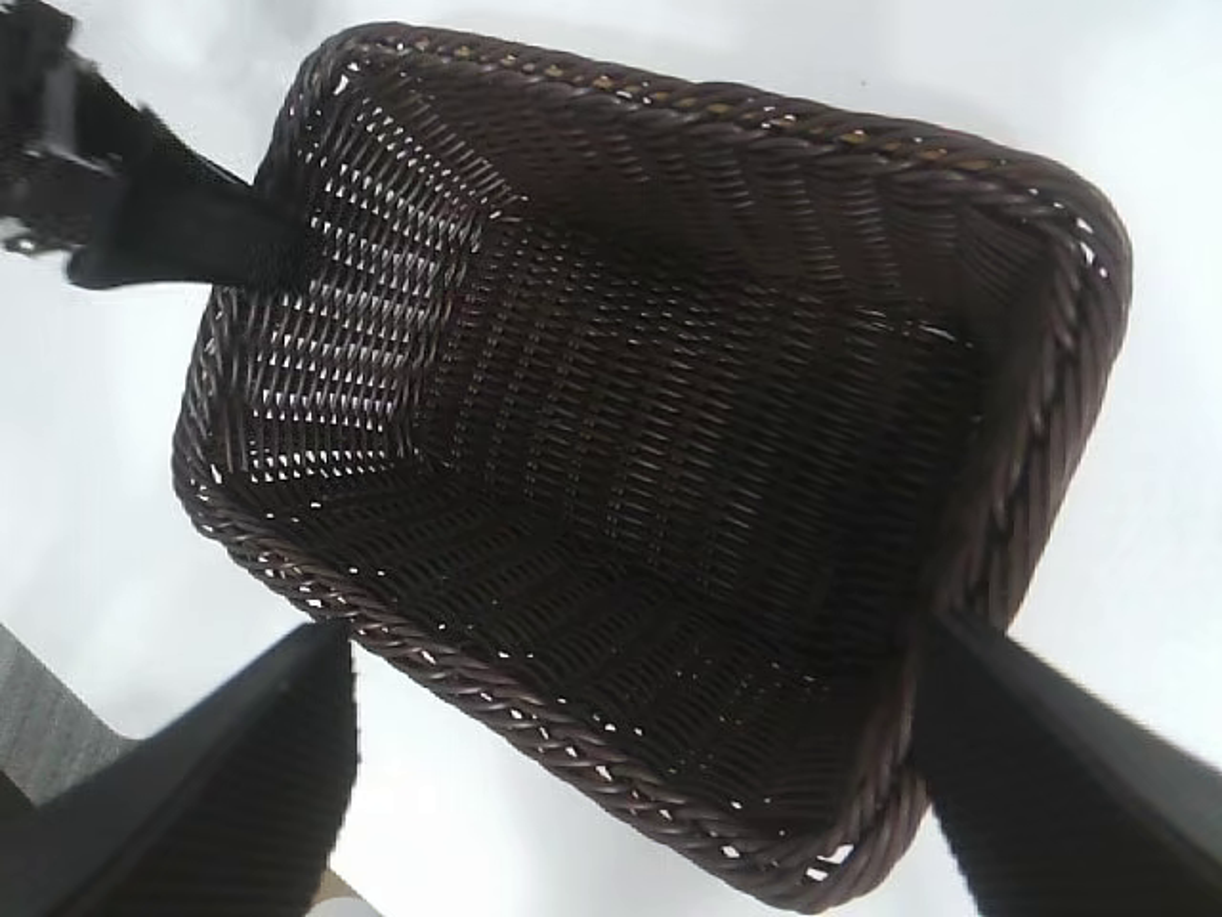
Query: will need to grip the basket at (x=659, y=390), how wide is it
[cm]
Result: about 19.2 cm
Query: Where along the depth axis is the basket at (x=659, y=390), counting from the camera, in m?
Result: about 0.373 m
